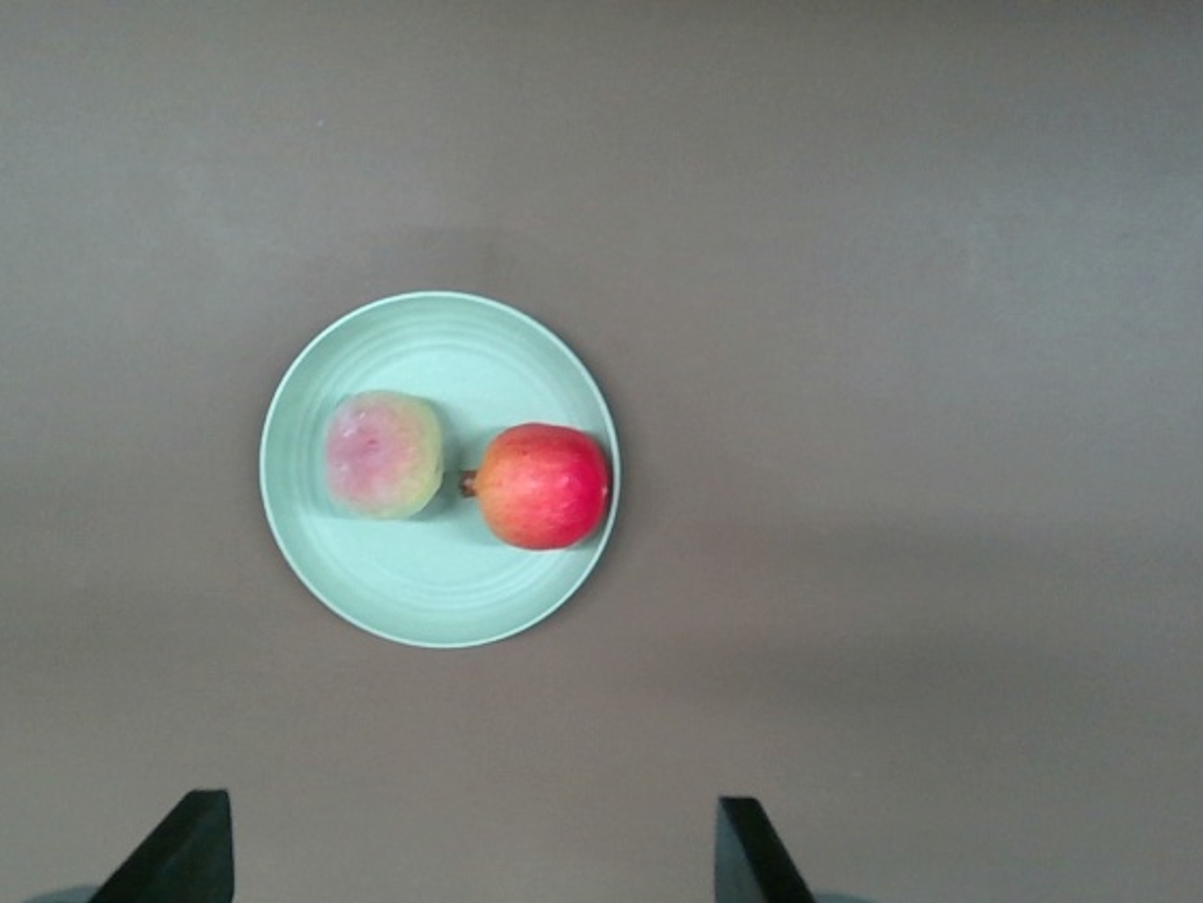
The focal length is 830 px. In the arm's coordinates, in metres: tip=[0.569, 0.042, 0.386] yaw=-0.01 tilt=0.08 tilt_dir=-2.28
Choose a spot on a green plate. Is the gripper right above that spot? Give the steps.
Green plate: at (429, 580)
Going straight down, the gripper lands at: (540, 521)
Gap right in the picture: about -0.077 m
Gap up in the picture: about -0.052 m
Picture right, in the arm's axes = (cos(yaw), sin(yaw)) = (cos(-0.01), sin(-0.01)) = (1.000, -0.010)
Picture up, in the arm's axes = (-sin(yaw), cos(yaw)) = (0.010, 1.000)
Move = gap right * picture right + gap up * picture up = -0.077 * (1.000, -0.010) + (-0.052) * (0.010, 1.000) = (-0.078, -0.051) m
Goal = tip + move = (0.569, 0.042) + (-0.078, -0.051) = (0.491, -0.009) m
Length of the move = sqrt((-0.078)^2 + (-0.051)^2) = 0.093 m
Lined up (within 0.02 m)? 0.093 >= 0.02, so no
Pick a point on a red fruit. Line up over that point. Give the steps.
Red fruit: at (541, 480)
Going straight down, the gripper lands at: (540, 521)
Gap right in the picture: about 0.001 m
Gap up in the picture: about 0.024 m
Picture right, in the arm's axes = (cos(yaw), sin(yaw)) = (cos(-0.01), sin(-0.01)) = (1.000, -0.010)
Picture up, in the arm's axes = (-sin(yaw), cos(yaw)) = (0.010, 1.000)
Move = gap right * picture right + gap up * picture up = 0.001 * (1.000, -0.010) + 0.024 * (0.010, 1.000) = (0.001, 0.024) m
Goal = tip + move = (0.569, 0.042) + (0.001, 0.024) = (0.570, 0.066) m
Length of the move = sqrt(0.001^2 + 0.024^2) = 0.024 m
Lined up to begin with (within 0.02 m)? 0.024 >= 0.02, so no
